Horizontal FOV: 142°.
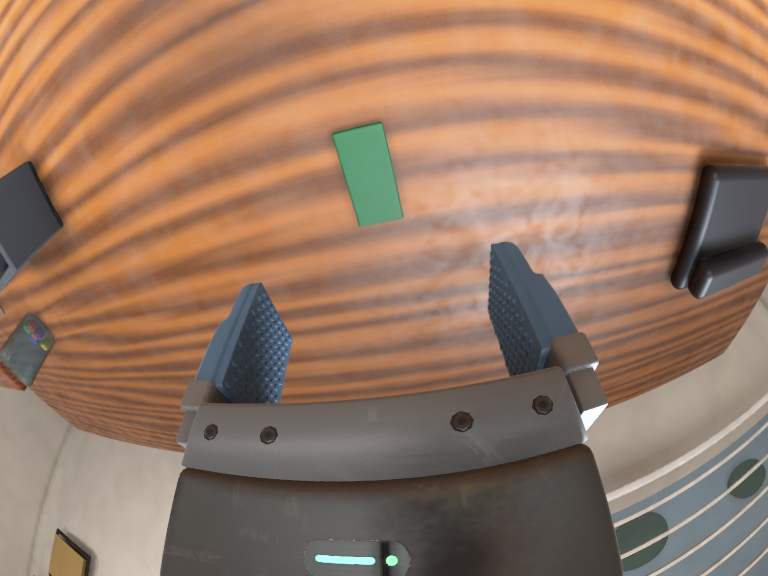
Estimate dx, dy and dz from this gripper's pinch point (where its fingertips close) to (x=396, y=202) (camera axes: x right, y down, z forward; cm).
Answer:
(1.2, -7.2, 10.7)

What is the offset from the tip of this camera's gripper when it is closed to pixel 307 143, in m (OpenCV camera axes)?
(-0.055, -0.112, 0.077)

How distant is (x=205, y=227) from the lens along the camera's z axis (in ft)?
0.82

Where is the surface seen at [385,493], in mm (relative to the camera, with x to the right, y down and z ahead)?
(0, 38, 49)

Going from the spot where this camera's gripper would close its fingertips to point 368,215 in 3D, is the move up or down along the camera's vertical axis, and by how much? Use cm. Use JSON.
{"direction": "up", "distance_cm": 6.3}

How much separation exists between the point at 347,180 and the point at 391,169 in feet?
0.11

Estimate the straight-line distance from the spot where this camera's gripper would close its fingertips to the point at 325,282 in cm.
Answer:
17.3

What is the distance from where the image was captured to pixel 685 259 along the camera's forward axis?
0.25 m

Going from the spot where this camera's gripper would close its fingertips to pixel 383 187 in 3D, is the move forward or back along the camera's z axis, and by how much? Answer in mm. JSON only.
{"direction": "forward", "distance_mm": 99}

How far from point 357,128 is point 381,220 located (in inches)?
3.08

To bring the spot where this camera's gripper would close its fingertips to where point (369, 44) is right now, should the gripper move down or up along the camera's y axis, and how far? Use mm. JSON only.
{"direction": "up", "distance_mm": 167}

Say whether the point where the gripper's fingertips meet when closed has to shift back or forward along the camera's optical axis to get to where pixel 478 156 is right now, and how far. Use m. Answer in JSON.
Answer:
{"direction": "forward", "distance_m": 0.086}

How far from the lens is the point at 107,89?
15.0cm

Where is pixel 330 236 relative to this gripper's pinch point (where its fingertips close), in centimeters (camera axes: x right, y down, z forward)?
(-4.4, -4.8, 13.1)

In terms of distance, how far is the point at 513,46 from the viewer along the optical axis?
0.521ft

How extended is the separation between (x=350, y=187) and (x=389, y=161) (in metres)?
0.04

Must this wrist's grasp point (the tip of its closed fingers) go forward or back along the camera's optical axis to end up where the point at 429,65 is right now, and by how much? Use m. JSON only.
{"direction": "forward", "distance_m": 0.041}

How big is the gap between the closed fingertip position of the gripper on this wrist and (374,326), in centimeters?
20.8

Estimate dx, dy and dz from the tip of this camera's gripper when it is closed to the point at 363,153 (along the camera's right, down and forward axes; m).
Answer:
(-0.013, -0.103, 0.081)

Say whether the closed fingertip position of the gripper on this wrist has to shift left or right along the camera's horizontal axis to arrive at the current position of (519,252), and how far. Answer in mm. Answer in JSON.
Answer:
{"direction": "right", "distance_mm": 52}
